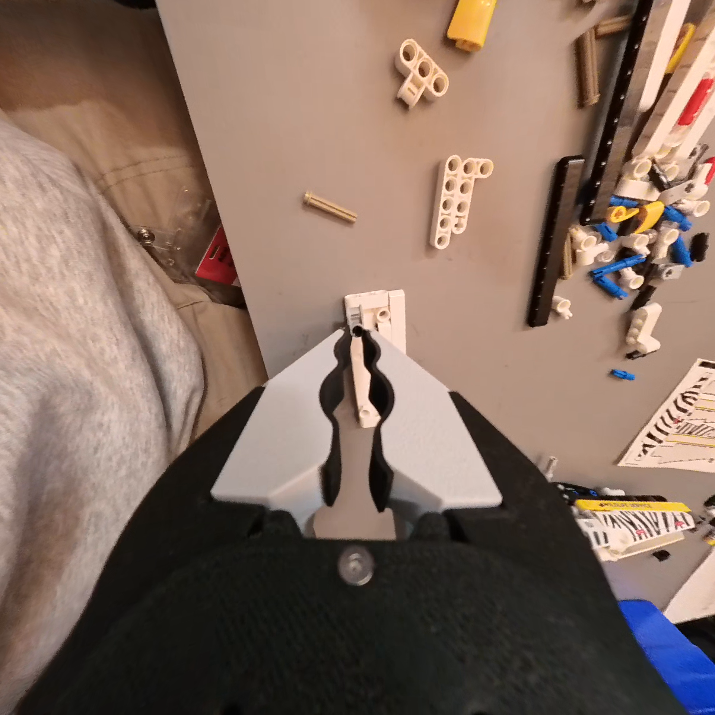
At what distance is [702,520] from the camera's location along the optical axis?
329 mm

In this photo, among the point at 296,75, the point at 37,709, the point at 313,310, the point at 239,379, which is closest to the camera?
the point at 37,709

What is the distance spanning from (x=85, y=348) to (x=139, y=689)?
0.163 m

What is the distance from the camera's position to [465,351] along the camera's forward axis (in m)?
0.190

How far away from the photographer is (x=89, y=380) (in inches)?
6.19

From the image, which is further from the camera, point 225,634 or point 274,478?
point 274,478

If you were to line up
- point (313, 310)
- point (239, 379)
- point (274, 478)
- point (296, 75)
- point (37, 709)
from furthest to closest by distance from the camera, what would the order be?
point (239, 379), point (313, 310), point (296, 75), point (274, 478), point (37, 709)

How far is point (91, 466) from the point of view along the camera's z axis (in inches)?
6.58

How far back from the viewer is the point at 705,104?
0.131 meters

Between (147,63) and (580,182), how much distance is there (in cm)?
26.0

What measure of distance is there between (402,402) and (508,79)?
0.483 ft

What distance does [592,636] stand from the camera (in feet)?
0.140

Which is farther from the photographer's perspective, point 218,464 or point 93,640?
point 218,464

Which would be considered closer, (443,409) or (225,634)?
(225,634)

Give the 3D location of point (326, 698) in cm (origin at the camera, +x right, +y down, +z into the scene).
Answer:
(-0.4, 4.3, 3.8)

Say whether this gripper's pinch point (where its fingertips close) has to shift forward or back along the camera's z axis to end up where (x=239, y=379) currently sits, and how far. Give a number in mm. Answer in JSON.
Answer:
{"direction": "forward", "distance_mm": 104}

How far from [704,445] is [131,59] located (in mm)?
522

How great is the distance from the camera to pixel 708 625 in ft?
4.989

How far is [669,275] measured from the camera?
6.86 inches

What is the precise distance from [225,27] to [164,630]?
175 millimetres

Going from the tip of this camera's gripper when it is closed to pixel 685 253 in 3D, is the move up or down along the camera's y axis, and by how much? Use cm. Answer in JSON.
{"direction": "up", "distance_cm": 4.5}

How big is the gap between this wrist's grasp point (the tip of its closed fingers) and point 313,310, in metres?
0.029

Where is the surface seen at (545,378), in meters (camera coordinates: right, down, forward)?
(0.131, 0.015, 0.208)

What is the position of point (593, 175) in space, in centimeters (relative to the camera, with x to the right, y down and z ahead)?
(11.3, -8.7, 14.4)

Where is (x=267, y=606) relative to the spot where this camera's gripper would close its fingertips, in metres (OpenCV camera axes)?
(-0.014, 0.052, -0.107)

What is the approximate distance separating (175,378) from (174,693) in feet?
0.629

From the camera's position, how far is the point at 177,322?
7.91 inches
